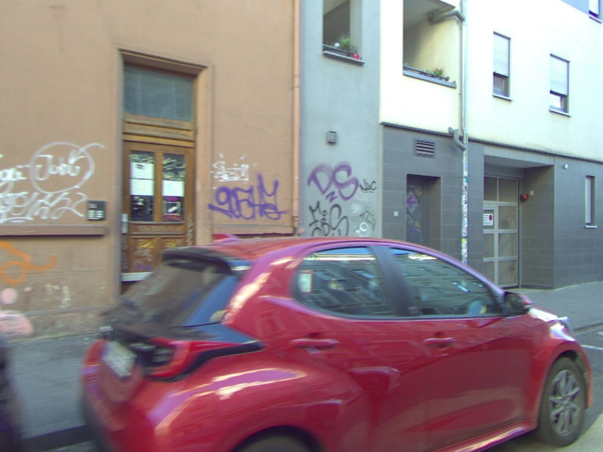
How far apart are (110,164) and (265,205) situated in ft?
7.94

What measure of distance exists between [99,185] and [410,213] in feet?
20.4

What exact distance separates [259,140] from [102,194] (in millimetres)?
2477

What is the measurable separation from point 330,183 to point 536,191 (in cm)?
730

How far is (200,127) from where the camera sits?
20.6 ft

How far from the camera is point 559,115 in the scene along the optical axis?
490 inches

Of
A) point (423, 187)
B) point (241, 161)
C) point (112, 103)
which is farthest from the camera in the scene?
point (423, 187)

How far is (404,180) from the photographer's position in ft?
30.6

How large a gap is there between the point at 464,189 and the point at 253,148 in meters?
5.33

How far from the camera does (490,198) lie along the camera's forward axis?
1214 cm

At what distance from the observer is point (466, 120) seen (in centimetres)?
1004

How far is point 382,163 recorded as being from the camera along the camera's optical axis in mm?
8484

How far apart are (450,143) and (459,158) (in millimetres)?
356

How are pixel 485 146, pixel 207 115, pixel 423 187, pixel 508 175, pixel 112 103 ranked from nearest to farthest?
pixel 112 103 → pixel 207 115 → pixel 423 187 → pixel 485 146 → pixel 508 175

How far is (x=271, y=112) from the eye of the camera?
6.94 metres

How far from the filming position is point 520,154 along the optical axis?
11.3 meters

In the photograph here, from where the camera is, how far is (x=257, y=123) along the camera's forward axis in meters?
6.80

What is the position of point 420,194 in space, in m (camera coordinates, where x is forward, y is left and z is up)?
(9.61, -2.46, 0.64)

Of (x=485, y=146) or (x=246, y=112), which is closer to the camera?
(x=246, y=112)

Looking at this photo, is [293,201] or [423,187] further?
[423,187]

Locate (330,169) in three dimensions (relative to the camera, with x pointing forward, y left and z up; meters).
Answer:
(7.87, -0.50, 0.96)

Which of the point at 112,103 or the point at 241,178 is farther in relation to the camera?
the point at 241,178

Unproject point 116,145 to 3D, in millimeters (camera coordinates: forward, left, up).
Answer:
(5654, 2451, 1020)
